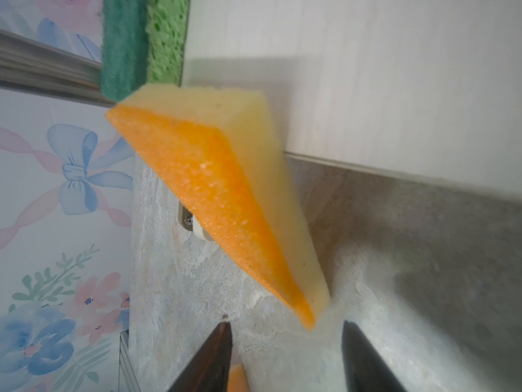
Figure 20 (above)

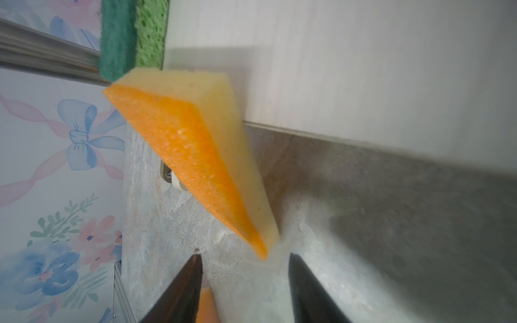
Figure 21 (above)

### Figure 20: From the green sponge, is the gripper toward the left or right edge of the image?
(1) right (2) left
1

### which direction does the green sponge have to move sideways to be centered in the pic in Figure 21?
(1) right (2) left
1

